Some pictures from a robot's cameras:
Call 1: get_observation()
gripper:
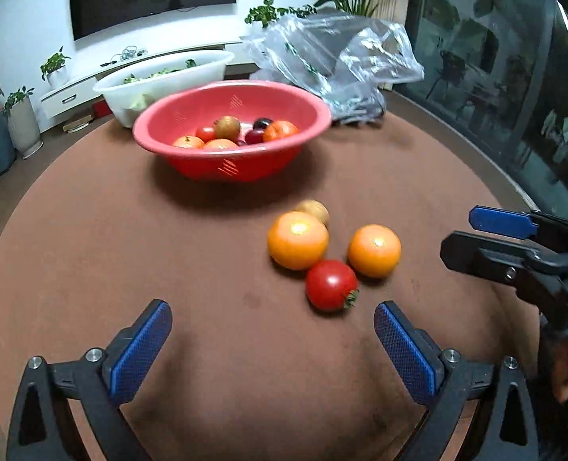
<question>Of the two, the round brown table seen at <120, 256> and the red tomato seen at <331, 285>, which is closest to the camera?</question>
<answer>red tomato</answer>
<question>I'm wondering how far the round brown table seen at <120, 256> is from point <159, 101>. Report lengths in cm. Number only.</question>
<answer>18.8</answer>
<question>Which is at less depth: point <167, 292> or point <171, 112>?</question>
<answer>point <167, 292></answer>
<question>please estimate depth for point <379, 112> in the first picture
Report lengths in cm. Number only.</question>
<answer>32.0</answer>
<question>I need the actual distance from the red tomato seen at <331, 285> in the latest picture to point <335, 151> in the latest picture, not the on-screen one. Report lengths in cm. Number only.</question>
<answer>19.2</answer>
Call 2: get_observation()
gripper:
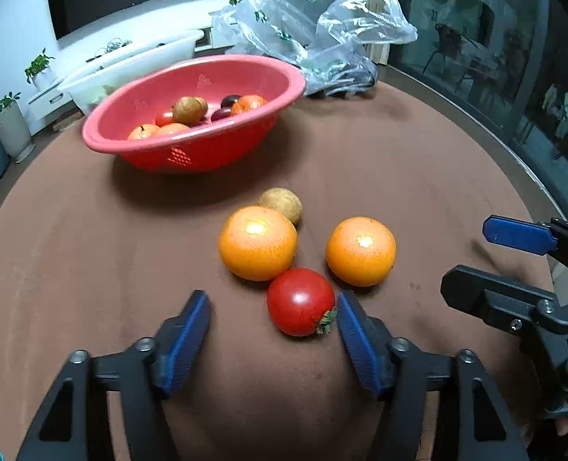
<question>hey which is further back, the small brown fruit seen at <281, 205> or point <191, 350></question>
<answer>small brown fruit seen at <281, 205></answer>
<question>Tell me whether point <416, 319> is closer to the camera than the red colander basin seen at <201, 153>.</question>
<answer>Yes</answer>
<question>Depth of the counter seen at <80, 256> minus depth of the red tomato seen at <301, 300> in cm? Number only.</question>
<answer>3.5</answer>
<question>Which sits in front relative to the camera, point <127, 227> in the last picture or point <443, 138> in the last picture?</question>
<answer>point <127, 227> in the last picture</answer>
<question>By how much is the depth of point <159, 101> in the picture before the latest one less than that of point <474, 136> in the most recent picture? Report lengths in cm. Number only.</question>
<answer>101.8</answer>
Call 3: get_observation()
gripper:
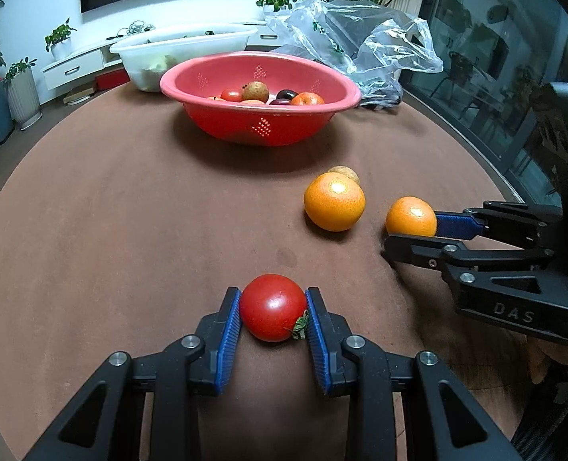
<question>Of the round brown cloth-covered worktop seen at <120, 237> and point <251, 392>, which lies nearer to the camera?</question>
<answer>point <251, 392></answer>
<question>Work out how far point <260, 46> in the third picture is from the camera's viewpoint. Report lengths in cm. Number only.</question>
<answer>152.2</answer>
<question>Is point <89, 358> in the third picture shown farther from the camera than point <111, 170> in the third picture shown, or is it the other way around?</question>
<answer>point <111, 170> in the third picture shown</answer>
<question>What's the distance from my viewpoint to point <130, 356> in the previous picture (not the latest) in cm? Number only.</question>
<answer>6.2</answer>
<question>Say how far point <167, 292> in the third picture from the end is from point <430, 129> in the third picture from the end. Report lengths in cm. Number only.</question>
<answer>210.5</answer>
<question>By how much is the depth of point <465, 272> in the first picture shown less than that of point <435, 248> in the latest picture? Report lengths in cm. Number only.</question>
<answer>3.0</answer>
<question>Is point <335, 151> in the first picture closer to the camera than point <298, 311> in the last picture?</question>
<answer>No</answer>
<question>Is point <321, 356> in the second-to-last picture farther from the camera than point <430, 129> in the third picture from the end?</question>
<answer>No</answer>
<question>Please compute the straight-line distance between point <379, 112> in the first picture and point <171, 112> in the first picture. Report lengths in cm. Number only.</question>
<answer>28.7</answer>
